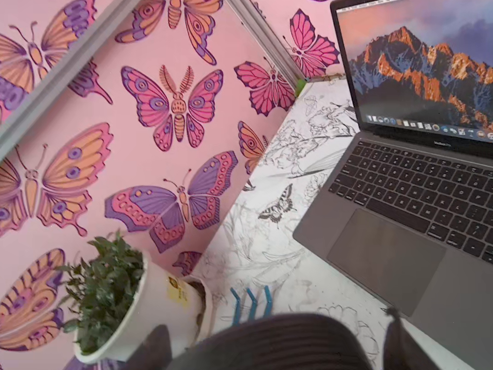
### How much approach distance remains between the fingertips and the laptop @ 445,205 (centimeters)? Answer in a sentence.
In the pointing direction, the distance still to close between the jaws and the laptop @ 445,205 is 26.2 cm.

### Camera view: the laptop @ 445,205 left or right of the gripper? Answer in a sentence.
In the photo, the laptop @ 445,205 is found to the right of the gripper.

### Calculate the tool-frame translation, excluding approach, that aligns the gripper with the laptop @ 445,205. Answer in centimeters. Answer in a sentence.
To line the gripper up with the laptop @ 445,205 in its own frame, it should move 20.7 cm to the right and 12.3 cm down.

